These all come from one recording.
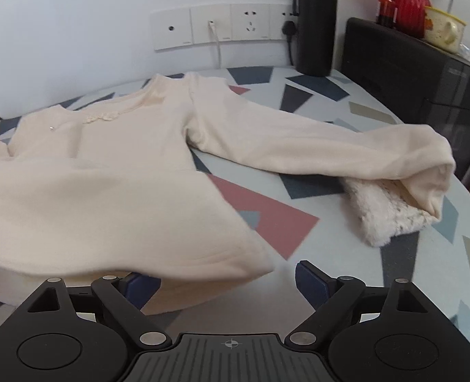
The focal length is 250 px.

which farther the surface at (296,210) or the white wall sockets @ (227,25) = white wall sockets @ (227,25)
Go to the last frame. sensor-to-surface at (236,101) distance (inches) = 14.1
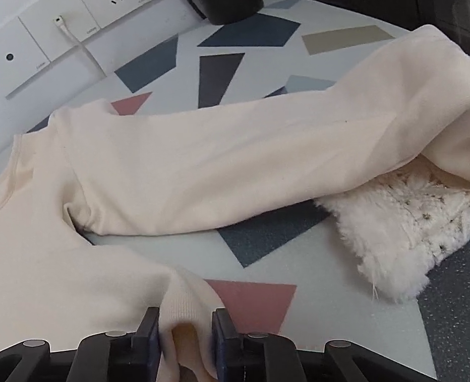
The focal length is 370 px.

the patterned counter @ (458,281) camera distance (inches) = 6.1
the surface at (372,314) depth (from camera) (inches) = 6.3
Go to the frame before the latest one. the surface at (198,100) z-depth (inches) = 13.6
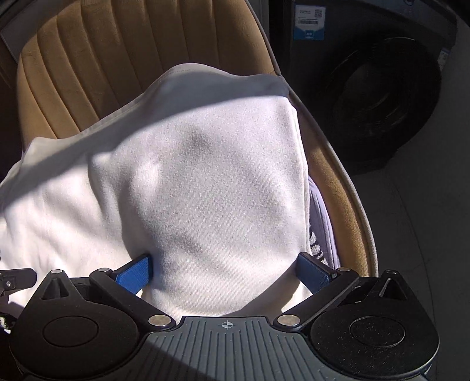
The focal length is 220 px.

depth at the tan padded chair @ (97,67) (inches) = 10.1
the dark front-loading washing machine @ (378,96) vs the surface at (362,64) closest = surface at (362,64)
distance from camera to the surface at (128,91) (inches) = 13.2
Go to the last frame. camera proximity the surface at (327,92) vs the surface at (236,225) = surface at (236,225)
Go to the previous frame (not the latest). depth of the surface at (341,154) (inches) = 6.8
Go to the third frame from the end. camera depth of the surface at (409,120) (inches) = 14.2
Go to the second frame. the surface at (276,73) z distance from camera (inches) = 13.3
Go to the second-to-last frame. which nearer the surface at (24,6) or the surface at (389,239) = surface at (389,239)
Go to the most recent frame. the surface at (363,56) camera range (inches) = 11.9
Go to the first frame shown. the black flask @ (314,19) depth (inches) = 16.0
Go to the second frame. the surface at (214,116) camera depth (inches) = 11.6
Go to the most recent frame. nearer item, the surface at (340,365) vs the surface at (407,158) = surface at (340,365)
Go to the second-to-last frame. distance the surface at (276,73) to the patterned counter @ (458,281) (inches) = 9.6
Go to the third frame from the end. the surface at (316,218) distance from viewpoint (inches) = 8.5
